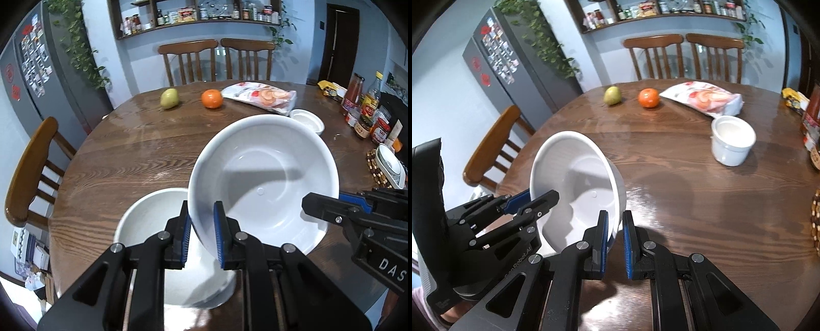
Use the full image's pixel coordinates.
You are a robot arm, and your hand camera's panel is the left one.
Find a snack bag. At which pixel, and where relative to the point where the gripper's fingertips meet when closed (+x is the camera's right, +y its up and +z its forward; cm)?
[262,96], offset (15.9, 22.7, 24.8)

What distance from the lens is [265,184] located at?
136mm

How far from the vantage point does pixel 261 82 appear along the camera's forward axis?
0.55m

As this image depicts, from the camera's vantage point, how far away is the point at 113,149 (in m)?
0.36

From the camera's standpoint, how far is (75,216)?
0.24 m

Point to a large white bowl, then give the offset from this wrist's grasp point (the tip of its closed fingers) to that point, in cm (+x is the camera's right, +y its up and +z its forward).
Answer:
[268, 178], offset (5.8, 2.4, 0.5)

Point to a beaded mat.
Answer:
(374,170)

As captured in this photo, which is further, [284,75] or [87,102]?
[284,75]

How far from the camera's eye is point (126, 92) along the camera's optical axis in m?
1.13

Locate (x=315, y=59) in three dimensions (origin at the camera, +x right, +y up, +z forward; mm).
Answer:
(2293, 2223, 2041)

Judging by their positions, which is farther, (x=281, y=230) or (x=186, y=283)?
(x=186, y=283)

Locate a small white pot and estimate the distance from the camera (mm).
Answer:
[307, 119], 300 mm

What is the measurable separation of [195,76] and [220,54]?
0.29 meters

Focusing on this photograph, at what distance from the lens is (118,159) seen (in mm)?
332

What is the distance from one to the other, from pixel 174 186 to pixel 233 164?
166mm

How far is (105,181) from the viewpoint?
293mm

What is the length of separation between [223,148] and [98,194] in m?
0.30

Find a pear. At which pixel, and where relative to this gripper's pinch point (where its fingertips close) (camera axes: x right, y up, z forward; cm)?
[168,98], offset (-10.5, 23.1, 28.5)

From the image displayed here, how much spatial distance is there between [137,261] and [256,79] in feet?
4.48

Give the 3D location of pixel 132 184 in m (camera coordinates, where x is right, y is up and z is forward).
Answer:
(-0.142, -0.035, 0.283)

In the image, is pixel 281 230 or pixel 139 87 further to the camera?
pixel 139 87

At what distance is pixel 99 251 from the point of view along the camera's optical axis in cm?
19.6

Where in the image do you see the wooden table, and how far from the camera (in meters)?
(122, 158), 0.334 meters
